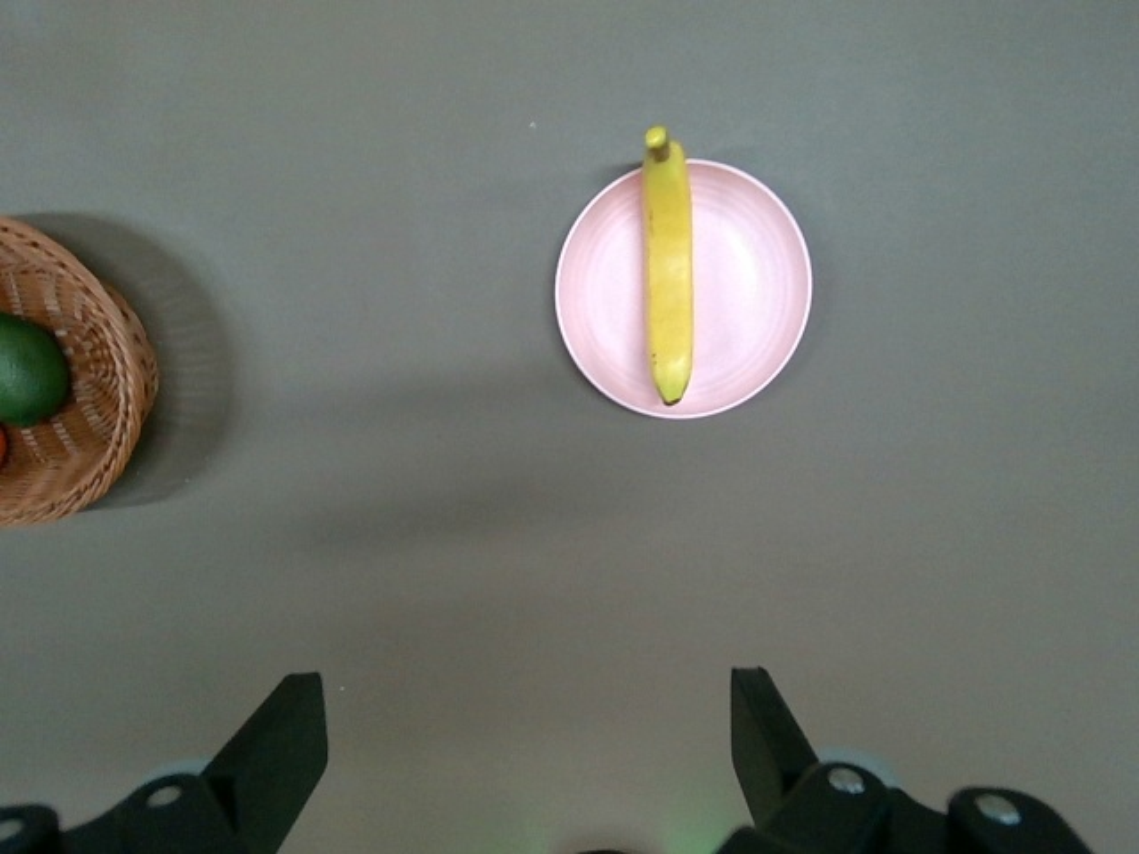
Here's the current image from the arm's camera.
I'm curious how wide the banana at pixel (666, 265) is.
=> 0.034 m
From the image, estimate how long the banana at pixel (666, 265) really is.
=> 0.196 m
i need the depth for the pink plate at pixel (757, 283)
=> 0.545 m
